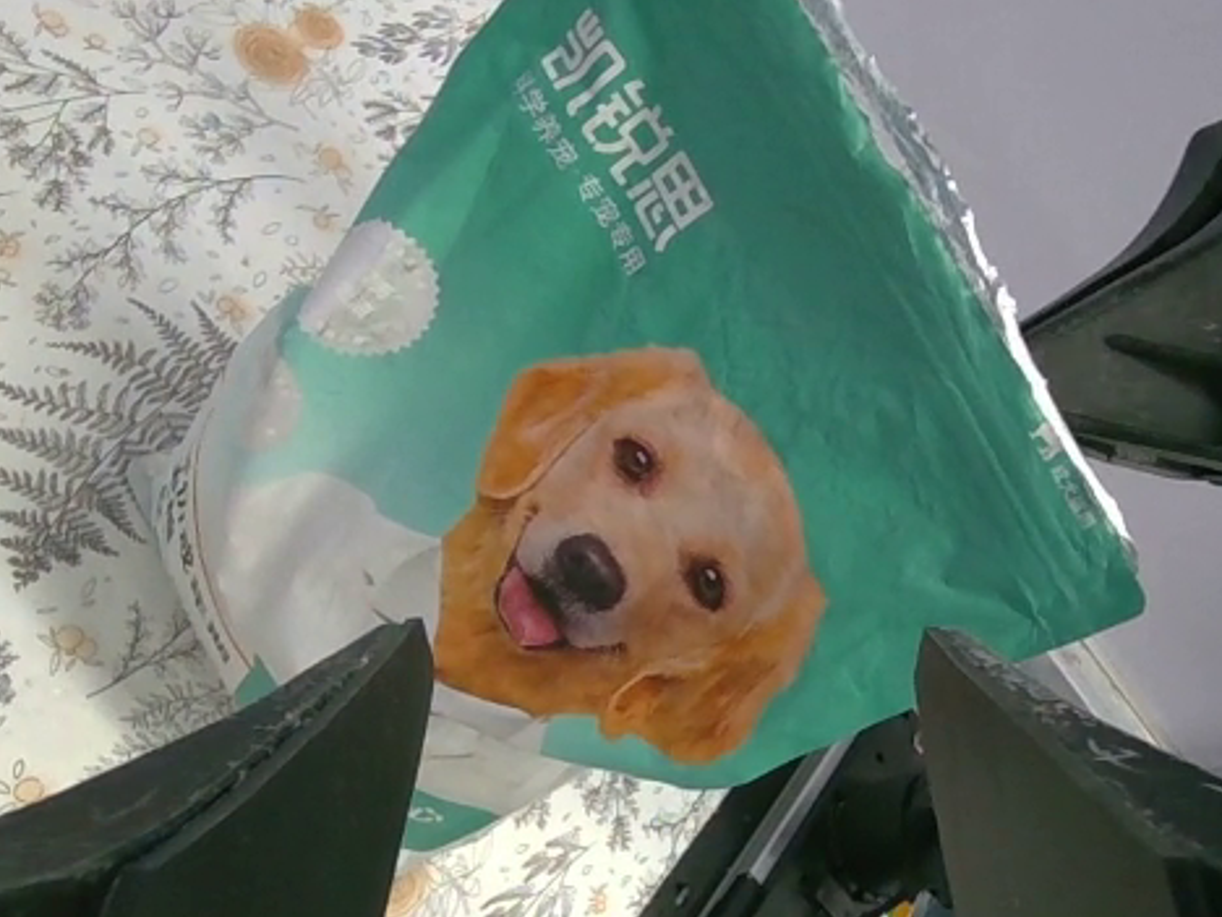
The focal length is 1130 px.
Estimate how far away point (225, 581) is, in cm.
36.3
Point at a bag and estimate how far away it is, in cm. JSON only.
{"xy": [635, 429], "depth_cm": 29.5}
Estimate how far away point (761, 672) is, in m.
0.289
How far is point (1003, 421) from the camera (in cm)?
25.1
